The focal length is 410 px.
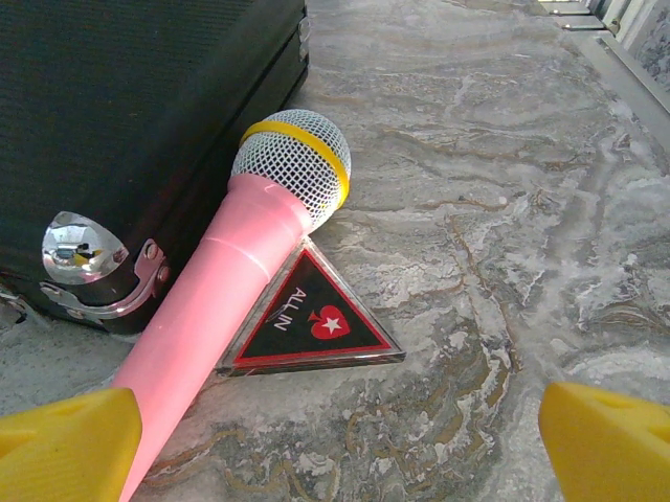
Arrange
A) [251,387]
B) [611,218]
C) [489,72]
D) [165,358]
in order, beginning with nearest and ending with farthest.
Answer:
1. [165,358]
2. [251,387]
3. [611,218]
4. [489,72]

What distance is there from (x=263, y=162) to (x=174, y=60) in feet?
0.200

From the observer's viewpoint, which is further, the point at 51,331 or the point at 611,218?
the point at 611,218

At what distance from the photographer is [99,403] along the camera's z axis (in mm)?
83

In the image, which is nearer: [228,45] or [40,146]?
[40,146]

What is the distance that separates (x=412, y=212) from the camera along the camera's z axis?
204 millimetres

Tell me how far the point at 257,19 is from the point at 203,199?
3.76 inches

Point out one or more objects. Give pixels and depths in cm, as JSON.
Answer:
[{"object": "pink microphone", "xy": [225, 303], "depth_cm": 14.3}, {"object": "black case", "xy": [115, 115], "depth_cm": 14.6}, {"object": "triangular badge", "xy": [309, 319], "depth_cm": 16.1}]

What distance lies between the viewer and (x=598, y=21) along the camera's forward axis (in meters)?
0.378

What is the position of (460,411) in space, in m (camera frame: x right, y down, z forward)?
(0.045, 0.058, 0.147)

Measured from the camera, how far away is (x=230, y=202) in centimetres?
15.8

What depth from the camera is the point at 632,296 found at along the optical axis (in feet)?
0.580

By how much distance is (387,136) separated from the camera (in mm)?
241

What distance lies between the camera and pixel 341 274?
18.2cm

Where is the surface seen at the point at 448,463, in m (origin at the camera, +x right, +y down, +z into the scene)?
(0.038, 0.072, 0.137)

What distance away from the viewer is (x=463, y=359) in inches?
6.26

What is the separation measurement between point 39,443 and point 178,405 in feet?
0.216

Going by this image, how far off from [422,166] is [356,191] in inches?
1.65
